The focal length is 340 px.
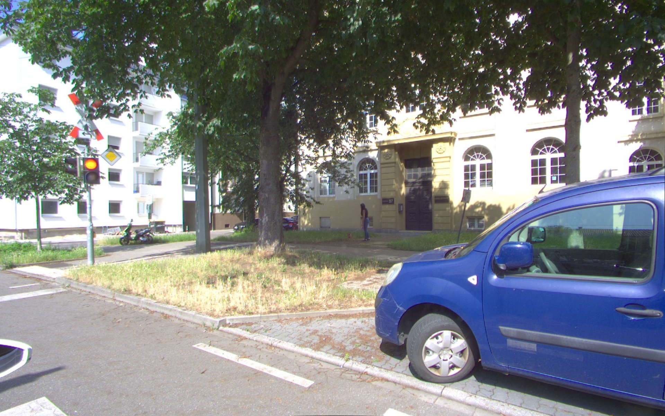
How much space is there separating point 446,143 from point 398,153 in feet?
9.83

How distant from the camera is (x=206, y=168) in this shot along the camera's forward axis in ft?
39.2

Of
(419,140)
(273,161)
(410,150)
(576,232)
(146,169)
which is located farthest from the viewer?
(146,169)

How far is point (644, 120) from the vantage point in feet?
63.9

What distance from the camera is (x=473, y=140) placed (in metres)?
18.4

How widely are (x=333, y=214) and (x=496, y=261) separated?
20.8 metres

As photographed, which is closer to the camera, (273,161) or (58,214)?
(273,161)

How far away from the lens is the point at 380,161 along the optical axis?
21.2 meters

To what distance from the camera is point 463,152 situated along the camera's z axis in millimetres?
18757

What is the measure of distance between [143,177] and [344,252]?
2916 cm

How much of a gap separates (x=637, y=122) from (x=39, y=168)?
29.7 metres

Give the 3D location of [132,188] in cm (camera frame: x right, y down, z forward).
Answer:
(-1878, -236, 3190)

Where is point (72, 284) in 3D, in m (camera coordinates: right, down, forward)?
(-5.60, 1.45, 7.31)

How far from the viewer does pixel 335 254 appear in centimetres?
1050

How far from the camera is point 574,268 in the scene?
3.70 meters

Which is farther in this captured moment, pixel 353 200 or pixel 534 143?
pixel 353 200

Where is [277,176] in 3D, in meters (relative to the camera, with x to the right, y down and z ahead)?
(-1.62, -1.07, 10.01)

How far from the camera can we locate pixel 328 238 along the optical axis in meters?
16.0

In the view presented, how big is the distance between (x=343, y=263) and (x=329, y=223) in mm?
15280

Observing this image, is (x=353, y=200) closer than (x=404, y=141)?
No

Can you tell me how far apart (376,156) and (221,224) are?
2218 centimetres

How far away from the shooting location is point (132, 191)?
31899mm

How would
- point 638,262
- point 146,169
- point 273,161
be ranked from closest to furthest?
point 638,262 → point 273,161 → point 146,169
